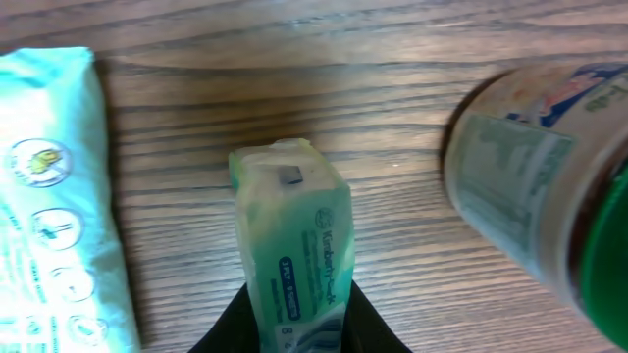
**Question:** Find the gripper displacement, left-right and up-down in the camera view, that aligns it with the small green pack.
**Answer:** Left 0.003 m and up 0.034 m

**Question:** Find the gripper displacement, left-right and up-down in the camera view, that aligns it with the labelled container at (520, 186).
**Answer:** Right 0.054 m and up 0.035 m

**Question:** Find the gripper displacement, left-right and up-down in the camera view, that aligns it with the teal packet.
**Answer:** Left 0.070 m and up 0.031 m

